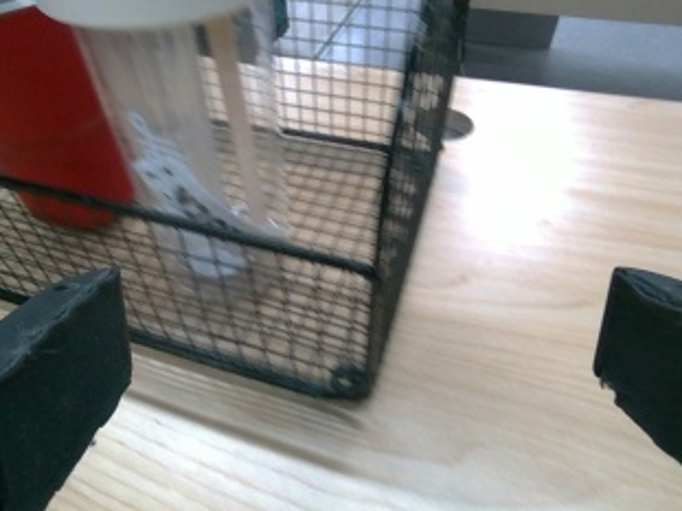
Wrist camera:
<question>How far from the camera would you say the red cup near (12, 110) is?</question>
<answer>about 21.9 cm</answer>
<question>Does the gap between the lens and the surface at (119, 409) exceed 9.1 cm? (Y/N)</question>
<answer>Y</answer>
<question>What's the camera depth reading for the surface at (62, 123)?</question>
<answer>about 23.4 cm</answer>
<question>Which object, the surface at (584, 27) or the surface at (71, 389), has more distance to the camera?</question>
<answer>the surface at (584, 27)</answer>
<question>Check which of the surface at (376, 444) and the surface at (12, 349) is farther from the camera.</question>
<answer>the surface at (376, 444)</answer>
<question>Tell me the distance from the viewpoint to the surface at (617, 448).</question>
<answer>about 21.2 cm</answer>
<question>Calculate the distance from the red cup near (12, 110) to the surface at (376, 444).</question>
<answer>about 23.0 cm</answer>
